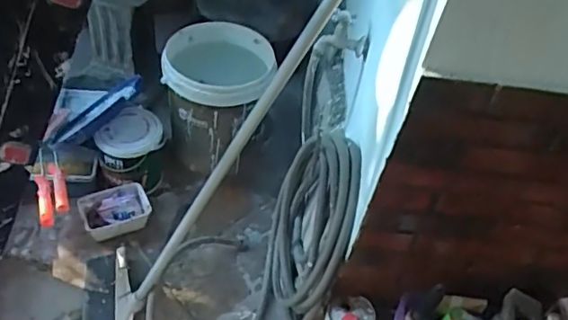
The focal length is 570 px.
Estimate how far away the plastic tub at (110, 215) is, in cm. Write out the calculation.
Edge pixels: (83, 222), (149, 202)
Physical span ≈ 19.2 cm
Apparent span = sqrt((149 - 83)^2 + (222 - 202)^2) = 69 px
Distance from the camera = focal length * physical span / apparent span = 570 * 19.2 / 69 = 158.6 cm
